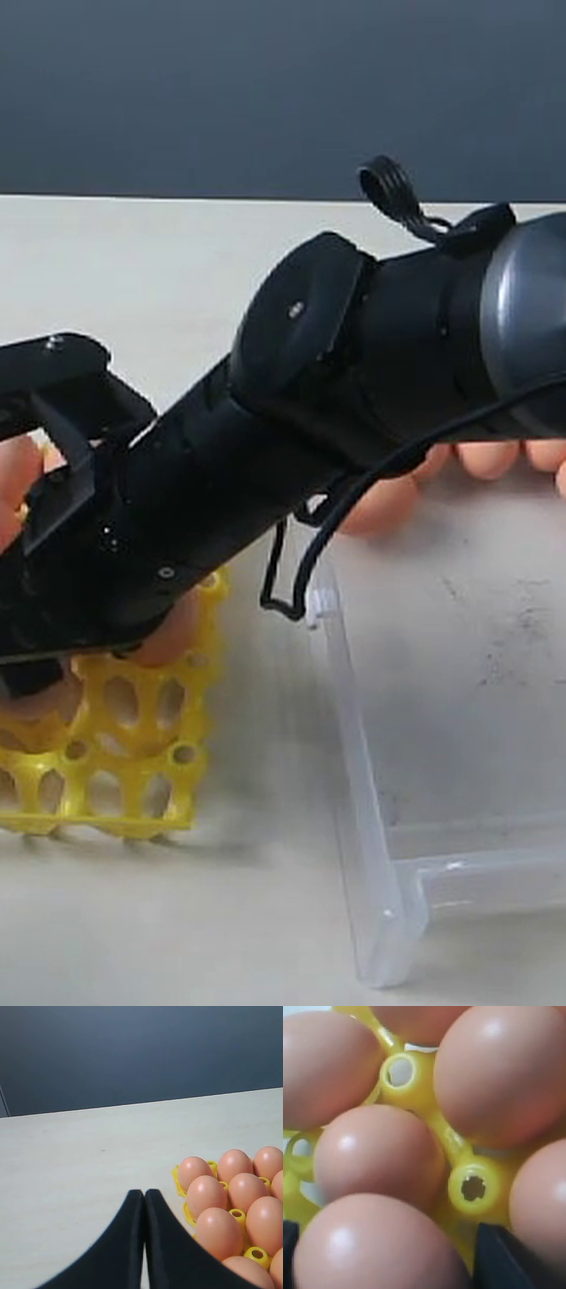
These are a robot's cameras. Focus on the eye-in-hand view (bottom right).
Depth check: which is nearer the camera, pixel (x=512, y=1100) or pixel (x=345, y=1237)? pixel (x=345, y=1237)
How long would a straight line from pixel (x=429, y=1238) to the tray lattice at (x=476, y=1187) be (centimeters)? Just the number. 5.0
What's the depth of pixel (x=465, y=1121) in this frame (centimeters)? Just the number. 14.1
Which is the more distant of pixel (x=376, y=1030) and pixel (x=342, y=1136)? pixel (x=376, y=1030)
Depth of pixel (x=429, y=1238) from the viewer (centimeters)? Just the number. 10.2
